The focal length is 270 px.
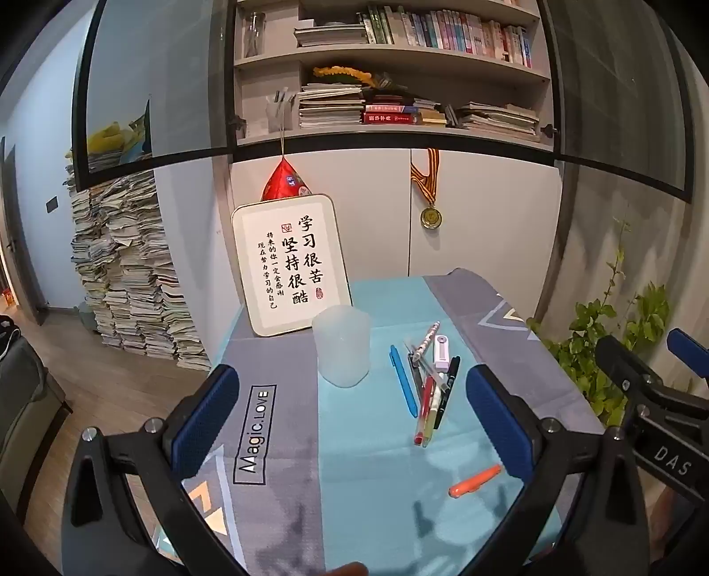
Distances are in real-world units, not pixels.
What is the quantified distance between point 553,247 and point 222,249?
1102 mm

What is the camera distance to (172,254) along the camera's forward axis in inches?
29.12

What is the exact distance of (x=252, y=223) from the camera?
45.3 cm

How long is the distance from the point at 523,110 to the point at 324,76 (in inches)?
26.81

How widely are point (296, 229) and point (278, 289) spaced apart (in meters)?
0.11

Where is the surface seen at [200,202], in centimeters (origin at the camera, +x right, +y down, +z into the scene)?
(-44.8, -25.0, 66.1)

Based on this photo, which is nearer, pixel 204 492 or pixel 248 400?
pixel 204 492

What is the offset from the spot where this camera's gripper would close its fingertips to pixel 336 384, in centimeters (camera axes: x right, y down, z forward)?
(-2.6, 10.0, 23.8)

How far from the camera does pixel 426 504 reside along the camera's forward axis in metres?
0.21

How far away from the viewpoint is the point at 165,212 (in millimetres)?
671

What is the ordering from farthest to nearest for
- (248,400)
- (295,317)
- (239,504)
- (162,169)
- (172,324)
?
(172,324)
(162,169)
(295,317)
(248,400)
(239,504)

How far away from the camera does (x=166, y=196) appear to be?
64.6 cm

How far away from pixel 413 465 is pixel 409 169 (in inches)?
26.90

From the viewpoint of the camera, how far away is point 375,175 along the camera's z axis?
0.69m

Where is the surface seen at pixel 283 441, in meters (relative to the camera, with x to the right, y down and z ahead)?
(-0.088, 0.186, 0.287)

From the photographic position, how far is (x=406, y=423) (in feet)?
1.01

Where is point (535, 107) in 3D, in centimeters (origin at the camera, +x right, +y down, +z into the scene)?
(64.0, -64.6, 64.0)

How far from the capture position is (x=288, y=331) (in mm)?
480

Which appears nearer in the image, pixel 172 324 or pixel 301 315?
pixel 301 315

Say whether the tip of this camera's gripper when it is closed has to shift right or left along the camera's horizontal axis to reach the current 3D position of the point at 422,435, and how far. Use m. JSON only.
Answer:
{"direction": "right", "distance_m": 0.078}

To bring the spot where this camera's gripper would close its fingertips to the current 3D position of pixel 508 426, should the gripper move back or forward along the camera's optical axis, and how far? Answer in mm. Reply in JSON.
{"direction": "back", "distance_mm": 62}

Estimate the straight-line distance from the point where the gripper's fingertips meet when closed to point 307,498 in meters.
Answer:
0.21

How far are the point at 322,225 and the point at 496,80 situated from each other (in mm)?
887

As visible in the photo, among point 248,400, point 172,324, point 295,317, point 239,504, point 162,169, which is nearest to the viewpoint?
point 239,504

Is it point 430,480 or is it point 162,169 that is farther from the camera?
point 162,169

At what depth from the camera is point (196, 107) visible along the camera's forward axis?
519mm

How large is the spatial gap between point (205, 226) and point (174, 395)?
75.7 cm
